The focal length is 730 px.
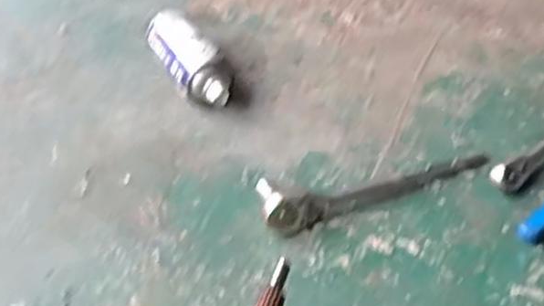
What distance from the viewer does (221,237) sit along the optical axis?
2.323 feet

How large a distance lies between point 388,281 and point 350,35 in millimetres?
403

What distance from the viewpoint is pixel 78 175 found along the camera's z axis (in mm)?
788

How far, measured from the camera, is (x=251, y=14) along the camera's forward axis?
39.87 inches

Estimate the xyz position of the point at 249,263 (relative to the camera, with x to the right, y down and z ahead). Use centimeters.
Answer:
(-2.1, 10.3, 68.2)

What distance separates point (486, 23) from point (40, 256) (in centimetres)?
61.1

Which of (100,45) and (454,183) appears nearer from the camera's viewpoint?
(454,183)

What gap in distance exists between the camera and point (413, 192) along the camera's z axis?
0.738m

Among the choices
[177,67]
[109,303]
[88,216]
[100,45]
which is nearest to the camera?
[109,303]

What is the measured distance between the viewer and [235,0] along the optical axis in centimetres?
102.1

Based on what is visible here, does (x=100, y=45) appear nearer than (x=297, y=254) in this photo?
No

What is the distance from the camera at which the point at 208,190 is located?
2.482 ft

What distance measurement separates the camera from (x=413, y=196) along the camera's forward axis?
73.4 centimetres

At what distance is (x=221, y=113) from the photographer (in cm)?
84.8

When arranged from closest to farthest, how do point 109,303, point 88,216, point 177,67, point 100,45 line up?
point 109,303 < point 88,216 < point 177,67 < point 100,45

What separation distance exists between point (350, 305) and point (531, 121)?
311mm

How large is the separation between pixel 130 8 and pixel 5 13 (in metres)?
0.174

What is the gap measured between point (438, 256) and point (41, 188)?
0.419 metres

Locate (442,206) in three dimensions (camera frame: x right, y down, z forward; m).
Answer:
(0.169, 0.053, 0.725)

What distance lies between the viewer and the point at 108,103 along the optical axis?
877mm

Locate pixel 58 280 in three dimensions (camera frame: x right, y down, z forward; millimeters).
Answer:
(-201, 120, 685)

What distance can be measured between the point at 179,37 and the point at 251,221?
27.2cm

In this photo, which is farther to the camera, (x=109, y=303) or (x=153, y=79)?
(x=153, y=79)
